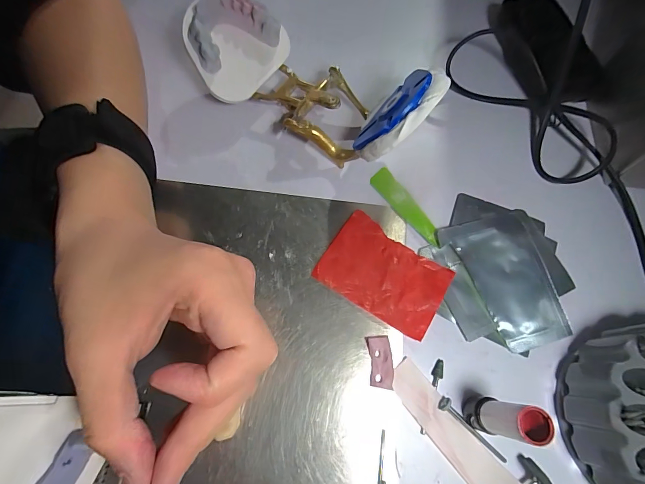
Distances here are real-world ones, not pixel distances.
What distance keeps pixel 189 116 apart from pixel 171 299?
196mm

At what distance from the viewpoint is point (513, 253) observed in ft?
0.777

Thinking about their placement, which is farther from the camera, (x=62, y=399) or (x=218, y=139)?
(x=218, y=139)

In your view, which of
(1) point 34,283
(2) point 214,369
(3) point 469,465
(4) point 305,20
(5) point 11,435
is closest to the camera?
(2) point 214,369

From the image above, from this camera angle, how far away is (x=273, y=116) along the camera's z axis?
284mm

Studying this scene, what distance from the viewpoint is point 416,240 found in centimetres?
24.7

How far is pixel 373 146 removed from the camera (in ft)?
0.691

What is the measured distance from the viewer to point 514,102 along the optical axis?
288 mm

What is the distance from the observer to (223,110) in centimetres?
28.7

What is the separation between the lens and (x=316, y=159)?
0.272m

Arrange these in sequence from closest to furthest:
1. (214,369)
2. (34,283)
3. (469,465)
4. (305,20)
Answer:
(214,369)
(469,465)
(34,283)
(305,20)

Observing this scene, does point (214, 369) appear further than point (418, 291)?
No

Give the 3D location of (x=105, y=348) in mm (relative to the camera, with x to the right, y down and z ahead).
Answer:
(-89, 43, 142)

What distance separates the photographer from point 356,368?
215 millimetres

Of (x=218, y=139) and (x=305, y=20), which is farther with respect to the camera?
(x=305, y=20)

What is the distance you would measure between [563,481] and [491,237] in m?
0.147

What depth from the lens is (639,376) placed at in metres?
0.169

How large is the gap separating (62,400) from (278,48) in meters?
0.269

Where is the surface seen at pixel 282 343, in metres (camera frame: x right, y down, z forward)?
(-0.025, 0.064, 0.217)

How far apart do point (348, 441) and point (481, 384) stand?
8.9cm

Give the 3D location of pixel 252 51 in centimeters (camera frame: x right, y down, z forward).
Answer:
(-5.3, -14.5, 26.2)

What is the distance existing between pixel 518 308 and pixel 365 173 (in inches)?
5.55

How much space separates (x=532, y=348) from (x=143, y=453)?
0.728 feet
